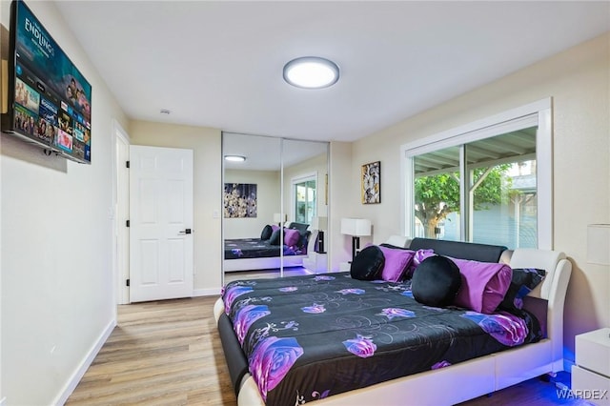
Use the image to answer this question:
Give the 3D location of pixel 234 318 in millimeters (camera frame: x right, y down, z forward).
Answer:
(-539, 891, 2225)

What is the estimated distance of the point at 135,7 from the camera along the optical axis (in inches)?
69.2

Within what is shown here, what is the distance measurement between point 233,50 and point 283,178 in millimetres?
2816

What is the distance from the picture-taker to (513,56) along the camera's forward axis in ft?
7.55

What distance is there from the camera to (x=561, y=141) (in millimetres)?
2266

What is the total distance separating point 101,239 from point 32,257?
3.98 feet

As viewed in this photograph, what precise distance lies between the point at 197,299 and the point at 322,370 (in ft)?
10.1

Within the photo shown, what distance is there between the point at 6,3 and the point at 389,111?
10.8 feet

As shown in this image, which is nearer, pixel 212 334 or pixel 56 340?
pixel 56 340

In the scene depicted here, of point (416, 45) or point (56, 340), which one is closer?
point (56, 340)

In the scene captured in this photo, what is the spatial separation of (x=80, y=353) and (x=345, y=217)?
12.9 ft

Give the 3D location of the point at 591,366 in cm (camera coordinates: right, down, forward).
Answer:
(173, 99, 175)

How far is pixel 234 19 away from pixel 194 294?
362 cm

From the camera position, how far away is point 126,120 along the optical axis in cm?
375

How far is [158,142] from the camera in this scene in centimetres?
407

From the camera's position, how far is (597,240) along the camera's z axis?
173 centimetres

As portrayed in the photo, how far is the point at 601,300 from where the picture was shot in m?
2.03

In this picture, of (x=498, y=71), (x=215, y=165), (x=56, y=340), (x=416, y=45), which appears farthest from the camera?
(x=215, y=165)

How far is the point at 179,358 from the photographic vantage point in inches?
96.0

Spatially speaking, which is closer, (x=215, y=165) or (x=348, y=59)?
(x=348, y=59)

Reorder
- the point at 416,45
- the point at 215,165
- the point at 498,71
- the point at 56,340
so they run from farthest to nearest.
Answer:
the point at 215,165 > the point at 498,71 > the point at 416,45 > the point at 56,340

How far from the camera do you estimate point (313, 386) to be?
1.45 m

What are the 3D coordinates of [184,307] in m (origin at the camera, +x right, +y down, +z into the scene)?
(-1.55, 1.34, 3.72)
